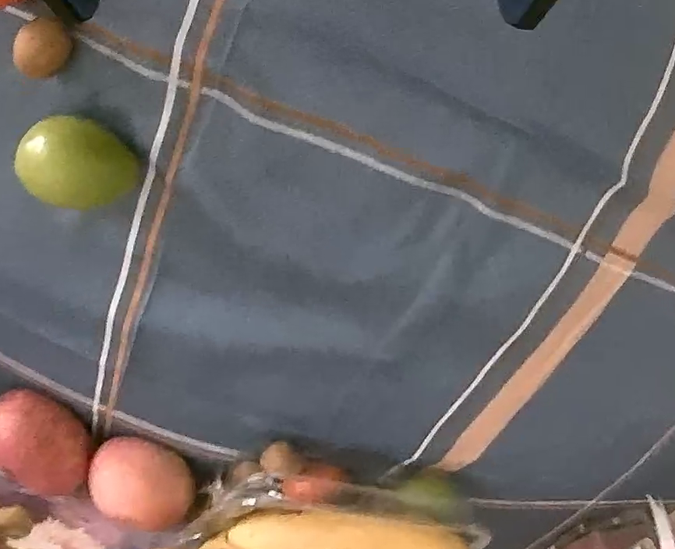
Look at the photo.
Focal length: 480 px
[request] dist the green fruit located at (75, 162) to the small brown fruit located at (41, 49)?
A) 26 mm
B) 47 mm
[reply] B
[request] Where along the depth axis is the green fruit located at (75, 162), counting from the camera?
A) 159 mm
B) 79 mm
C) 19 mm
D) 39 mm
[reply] A
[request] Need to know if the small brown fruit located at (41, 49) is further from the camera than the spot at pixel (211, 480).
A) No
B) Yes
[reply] A
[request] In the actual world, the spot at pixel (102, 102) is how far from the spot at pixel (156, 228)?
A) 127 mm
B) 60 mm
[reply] B
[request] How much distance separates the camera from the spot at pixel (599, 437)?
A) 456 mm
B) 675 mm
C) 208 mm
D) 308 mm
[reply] D
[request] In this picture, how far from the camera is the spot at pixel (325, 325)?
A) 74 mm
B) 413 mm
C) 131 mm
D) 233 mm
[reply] D
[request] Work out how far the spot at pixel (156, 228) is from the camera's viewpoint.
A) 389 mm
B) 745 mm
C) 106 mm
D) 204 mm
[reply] D
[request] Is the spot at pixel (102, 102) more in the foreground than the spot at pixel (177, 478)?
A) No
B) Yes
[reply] B
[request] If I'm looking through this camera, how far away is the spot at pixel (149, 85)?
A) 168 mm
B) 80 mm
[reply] A
